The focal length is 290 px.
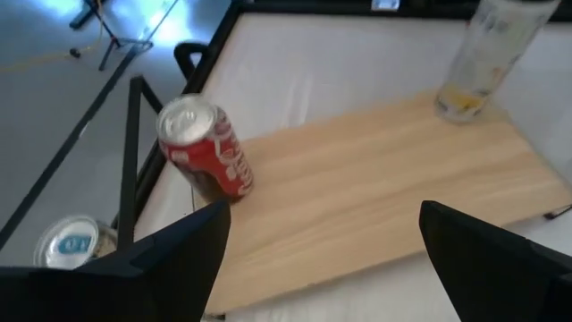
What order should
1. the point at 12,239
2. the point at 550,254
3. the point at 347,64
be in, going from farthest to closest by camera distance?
1. the point at 12,239
2. the point at 347,64
3. the point at 550,254

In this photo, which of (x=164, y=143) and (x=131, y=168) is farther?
(x=164, y=143)

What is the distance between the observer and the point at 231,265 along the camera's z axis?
29.8 cm

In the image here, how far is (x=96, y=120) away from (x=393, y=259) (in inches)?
76.75

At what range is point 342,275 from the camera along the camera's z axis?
0.926 ft

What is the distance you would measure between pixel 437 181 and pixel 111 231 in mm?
335

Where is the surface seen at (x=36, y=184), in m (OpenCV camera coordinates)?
(-1.338, 0.109, 1.516)

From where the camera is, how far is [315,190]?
333mm

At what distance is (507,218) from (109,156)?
1.752 m

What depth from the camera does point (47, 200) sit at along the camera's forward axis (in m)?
1.453

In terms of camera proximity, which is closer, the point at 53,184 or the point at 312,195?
the point at 312,195

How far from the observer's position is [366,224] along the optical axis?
1.004 feet

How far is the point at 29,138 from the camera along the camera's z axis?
171.0 cm

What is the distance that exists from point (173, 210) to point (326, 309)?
232 mm

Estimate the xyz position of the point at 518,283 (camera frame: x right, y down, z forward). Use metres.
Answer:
(0.050, 0.026, 0.062)

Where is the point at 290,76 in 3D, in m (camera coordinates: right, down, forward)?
(0.004, -0.152, 0.503)

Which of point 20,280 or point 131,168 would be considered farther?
point 131,168

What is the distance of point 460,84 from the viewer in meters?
0.321

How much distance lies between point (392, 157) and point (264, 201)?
0.160 meters

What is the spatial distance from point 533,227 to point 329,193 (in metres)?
0.239

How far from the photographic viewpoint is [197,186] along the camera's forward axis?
285mm

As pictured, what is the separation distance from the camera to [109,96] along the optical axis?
182.6cm

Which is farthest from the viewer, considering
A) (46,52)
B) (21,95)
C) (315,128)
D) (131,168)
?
(46,52)
